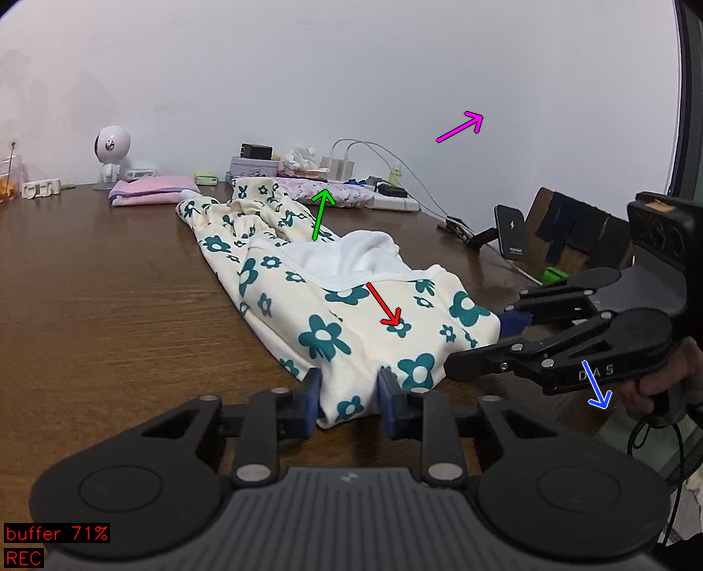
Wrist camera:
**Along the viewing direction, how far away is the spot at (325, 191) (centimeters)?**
It's 56 centimetres away.

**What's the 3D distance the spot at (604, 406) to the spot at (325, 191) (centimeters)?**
It's about 52 centimetres.

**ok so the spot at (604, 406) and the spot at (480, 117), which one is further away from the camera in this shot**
The spot at (480, 117) is more distant.

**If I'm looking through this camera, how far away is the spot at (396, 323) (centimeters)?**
Roughly 19 centimetres from the viewpoint.

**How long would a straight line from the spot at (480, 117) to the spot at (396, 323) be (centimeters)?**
Straight line: 93 centimetres.

